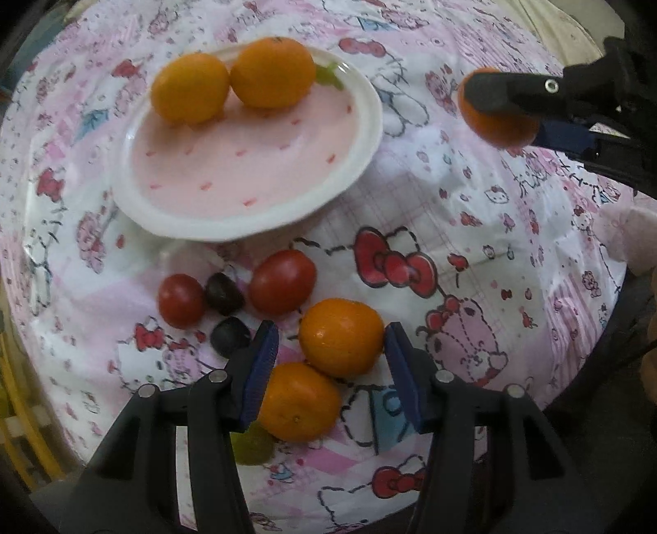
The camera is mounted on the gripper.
- Depth ordering question: the point at (433, 70) in front of the point at (389, 287) relative to the camera?
- No
- From the camera's viewpoint, is the point at (298, 402) closer in than the point at (342, 81)?
- Yes
- The point at (479, 88) is how far from the camera?
- Close to 6.9 centimeters.
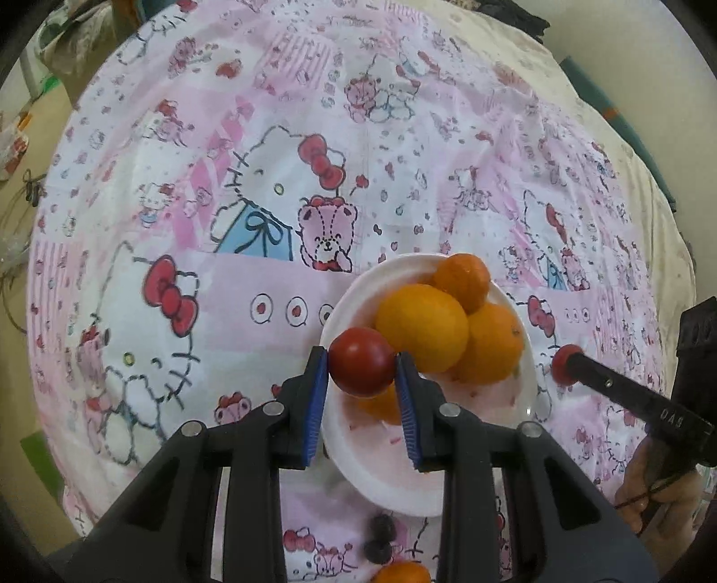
- Depth ordering question: the point at (323, 366) in front of the point at (399, 225) relative to the camera?
- Yes
- From the camera's viewpoint, is the point at (287, 463) closer in than the point at (156, 121)?
- Yes
- The point at (237, 370) is how far from the camera?
- Close to 14.9 centimeters.
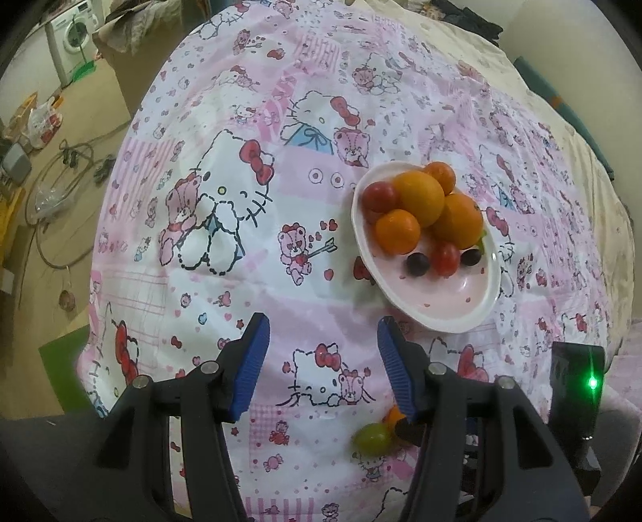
- Depth ordering question: the point at (385, 356) in front of the point at (159, 263) relative to the camera?
- Yes
- From the camera's viewpoint, is the point at (490, 231) closer in than the point at (440, 134)?
- Yes
- The point at (445, 115) is how far from the camera?
- Close to 34.3 centimeters.
